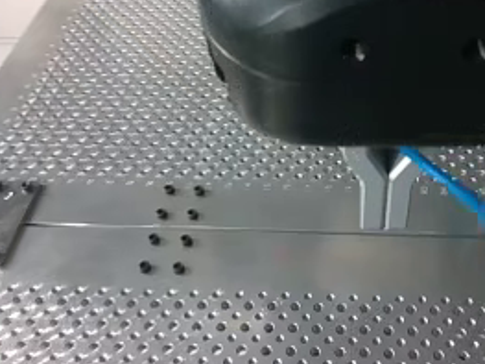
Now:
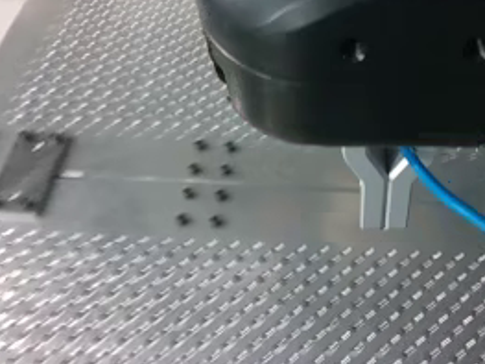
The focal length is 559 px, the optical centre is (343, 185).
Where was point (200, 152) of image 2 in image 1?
[168, 196]
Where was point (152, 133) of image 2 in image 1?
[122, 179]
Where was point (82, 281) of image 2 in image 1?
[41, 333]
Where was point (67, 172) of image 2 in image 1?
[34, 221]
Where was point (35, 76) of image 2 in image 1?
[14, 124]
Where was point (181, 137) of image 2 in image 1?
[151, 182]
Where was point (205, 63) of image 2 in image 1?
[182, 106]
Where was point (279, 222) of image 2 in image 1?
[243, 267]
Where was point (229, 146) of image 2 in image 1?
[199, 190]
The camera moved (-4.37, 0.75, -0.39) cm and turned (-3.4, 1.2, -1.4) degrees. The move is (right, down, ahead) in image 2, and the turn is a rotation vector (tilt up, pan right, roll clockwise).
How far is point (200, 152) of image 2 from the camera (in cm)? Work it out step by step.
In image 1: (168, 196)
Lens distortion: small
Without the rotation = (168, 196) rotated by (3.4, -1.2, 1.4) degrees = (155, 158)
Disparity in x = 155 − 200 = -45 px
Pixels from centre = 155 − 343 = -188 px
Depth = (focal length × move right − pixels from centre × move ahead) / disparity = (559 × (-4.37) − (-188) × (-0.39)) / (-45) = (-2442.83 − 73.32) / (-45) = -2516.15 / (-45) = 55.9 cm
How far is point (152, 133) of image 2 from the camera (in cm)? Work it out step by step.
In image 1: (122, 179)
Lens distortion: small
Without the rotation = (122, 179) rotated by (3.4, -1.2, 1.4) degrees = (108, 140)
Disparity in x = 108 − 152 = -44 px
Pixels from centre = 108 − 343 = -235 px
Depth = (focal length × move right − pixels from centre × move ahead) / disparity = (559 × (-4.37) − (-235) × (-0.39)) / (-44) = (-2442.83 − 91.65) / (-44) = -2534.48 / (-44) = 57.6 cm
